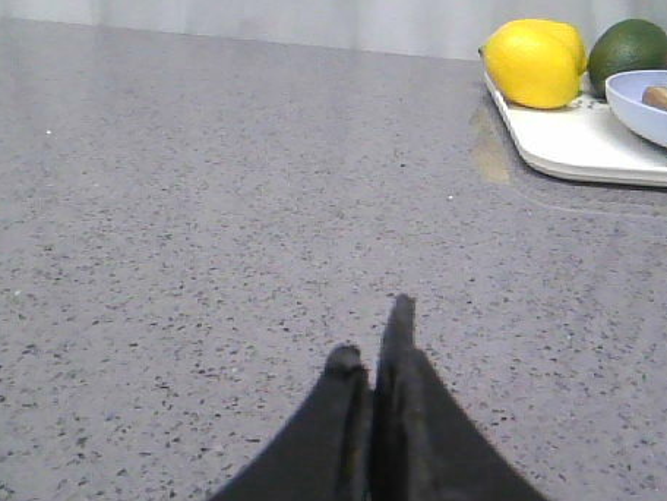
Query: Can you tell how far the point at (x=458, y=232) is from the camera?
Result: Approx. 36.1 centimeters
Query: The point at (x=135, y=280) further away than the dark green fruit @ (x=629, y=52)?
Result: No
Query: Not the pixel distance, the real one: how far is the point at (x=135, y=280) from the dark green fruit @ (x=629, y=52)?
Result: Approx. 47.1 centimeters
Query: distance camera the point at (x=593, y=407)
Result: Approx. 24.0 centimeters
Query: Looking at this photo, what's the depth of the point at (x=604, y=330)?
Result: Approx. 28.5 centimeters
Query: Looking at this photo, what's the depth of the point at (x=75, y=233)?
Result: Approx. 34.2 centimeters
